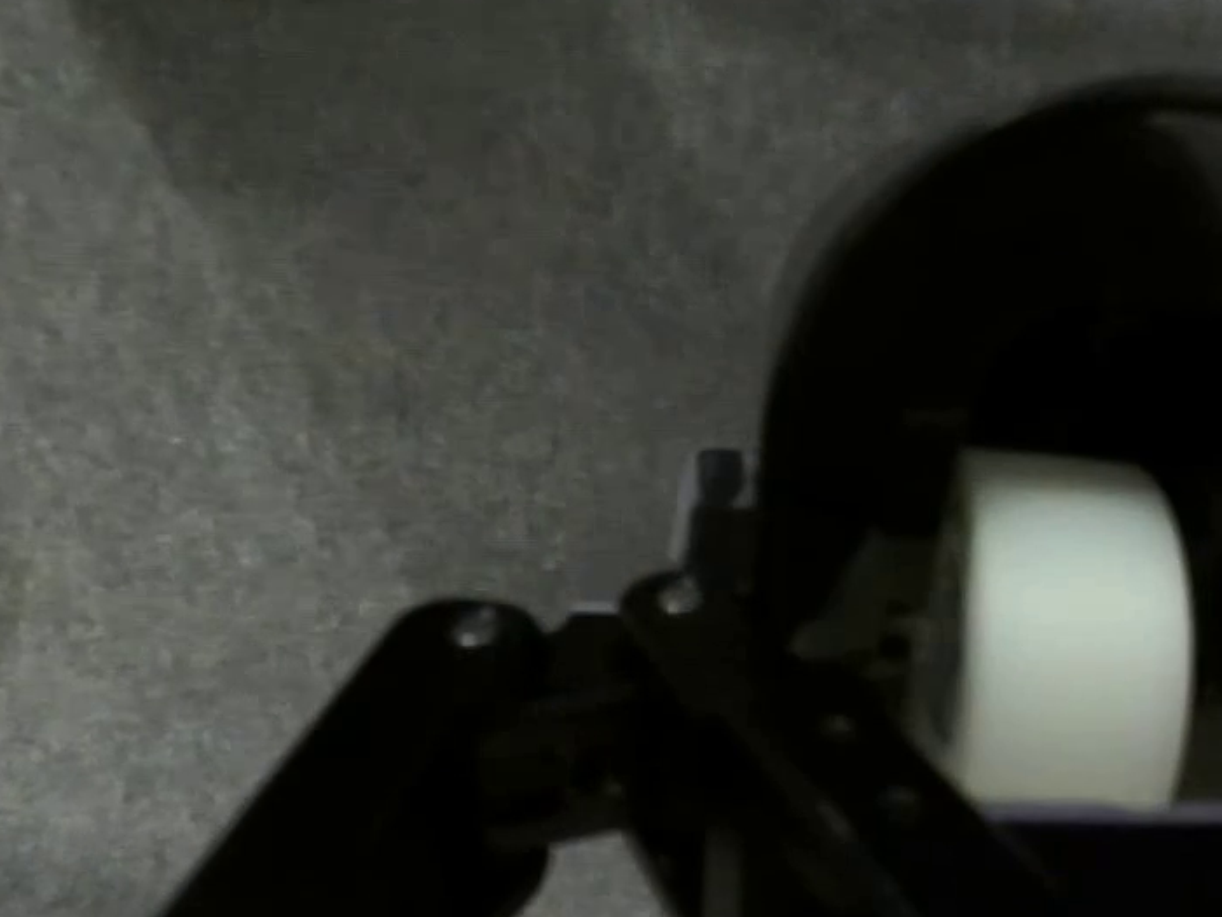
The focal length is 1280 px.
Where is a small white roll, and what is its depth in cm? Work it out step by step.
Location: (1051, 689)
Edges: (929, 621), (1193, 649)
Apparent size = √((1193 - 929)² + (649 - 621)²) = 265 px
Real size ≈ 2.4 cm
Distance = focal length · real size / apparent size = 1280 · 2.4 / 265 = 11.6 cm
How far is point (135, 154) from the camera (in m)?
0.24
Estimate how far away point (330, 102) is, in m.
0.24
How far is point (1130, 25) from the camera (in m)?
0.23
